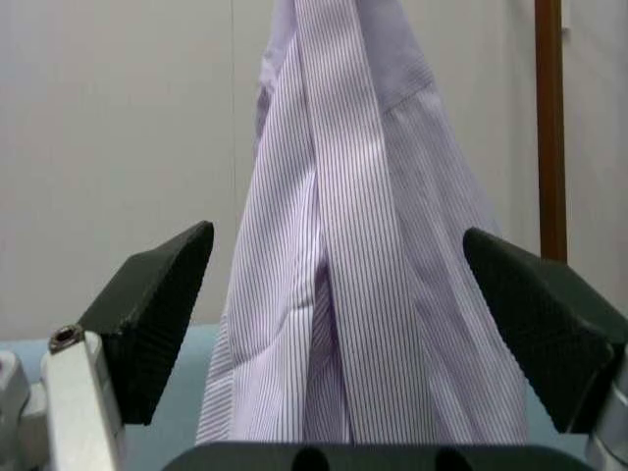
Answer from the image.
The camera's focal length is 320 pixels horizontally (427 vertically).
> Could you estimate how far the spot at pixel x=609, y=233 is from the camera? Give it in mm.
Approximately 853mm.
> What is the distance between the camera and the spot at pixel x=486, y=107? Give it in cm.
80.1cm, roughly.
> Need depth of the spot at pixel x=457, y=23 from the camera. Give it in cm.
It's 75.9cm away.
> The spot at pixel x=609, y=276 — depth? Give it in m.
The spot at pixel x=609, y=276 sits about 0.859m away.
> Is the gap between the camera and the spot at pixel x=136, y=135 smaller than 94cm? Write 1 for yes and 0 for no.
1
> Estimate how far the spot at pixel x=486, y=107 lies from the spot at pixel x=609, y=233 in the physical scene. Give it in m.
I'd say 0.441m.
